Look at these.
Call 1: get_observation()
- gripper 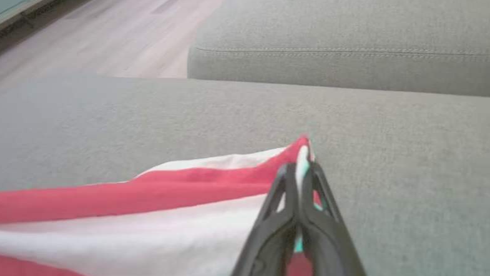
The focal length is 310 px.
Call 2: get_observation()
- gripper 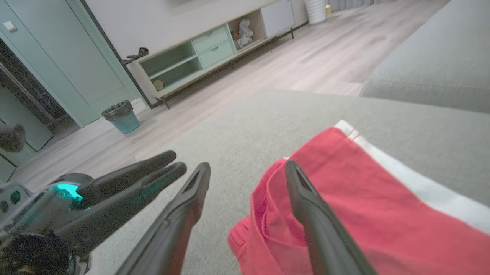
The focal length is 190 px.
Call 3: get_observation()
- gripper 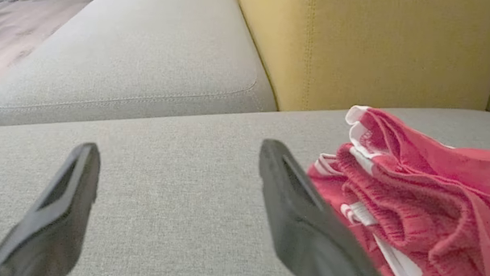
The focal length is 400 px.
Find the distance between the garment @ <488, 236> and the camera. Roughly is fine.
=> 21 centimetres
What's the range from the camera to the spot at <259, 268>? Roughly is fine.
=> 29 centimetres
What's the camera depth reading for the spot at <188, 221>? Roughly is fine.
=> 33 centimetres
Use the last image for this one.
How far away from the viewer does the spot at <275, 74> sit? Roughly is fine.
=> 76 centimetres
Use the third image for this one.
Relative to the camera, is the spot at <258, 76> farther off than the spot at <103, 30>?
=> No
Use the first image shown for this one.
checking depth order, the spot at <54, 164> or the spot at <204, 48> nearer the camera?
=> The spot at <54, 164>
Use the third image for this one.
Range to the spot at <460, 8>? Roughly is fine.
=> 58 centimetres
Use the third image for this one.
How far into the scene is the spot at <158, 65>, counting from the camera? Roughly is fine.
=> 73 centimetres
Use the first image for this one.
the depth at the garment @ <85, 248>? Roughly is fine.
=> 18 centimetres
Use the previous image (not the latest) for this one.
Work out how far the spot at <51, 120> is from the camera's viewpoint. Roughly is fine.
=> 287 centimetres
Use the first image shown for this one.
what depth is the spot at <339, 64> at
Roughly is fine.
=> 42 centimetres
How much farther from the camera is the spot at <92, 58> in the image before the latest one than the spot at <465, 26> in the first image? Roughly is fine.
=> 200 centimetres
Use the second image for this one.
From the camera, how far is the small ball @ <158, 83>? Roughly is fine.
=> 203 centimetres
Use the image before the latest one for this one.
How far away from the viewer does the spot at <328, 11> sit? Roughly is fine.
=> 292 centimetres
